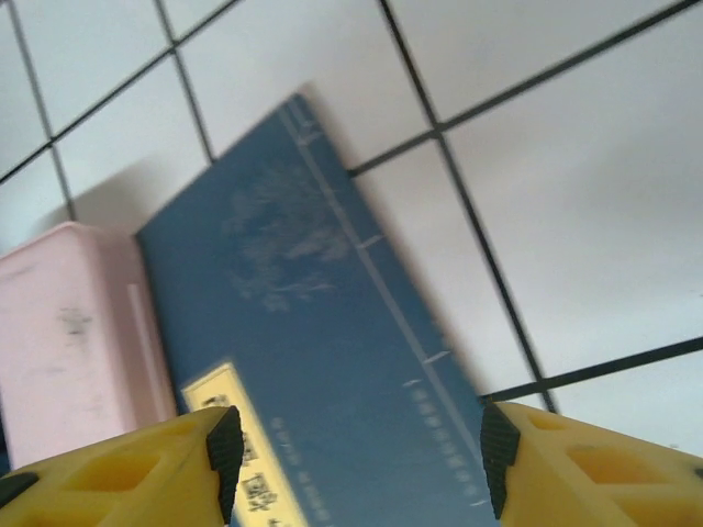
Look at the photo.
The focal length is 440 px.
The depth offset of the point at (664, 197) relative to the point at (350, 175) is -4.0 centimeters.
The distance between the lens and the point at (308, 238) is 17.5 centimeters.
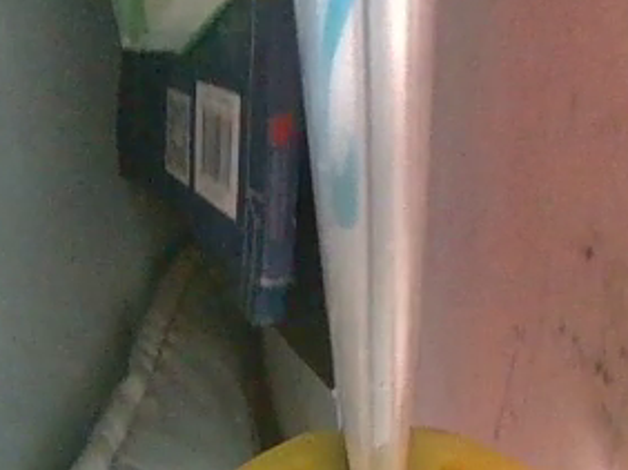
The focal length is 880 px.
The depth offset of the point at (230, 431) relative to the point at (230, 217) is 5.6 centimeters.
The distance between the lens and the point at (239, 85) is 20.0 centimeters.
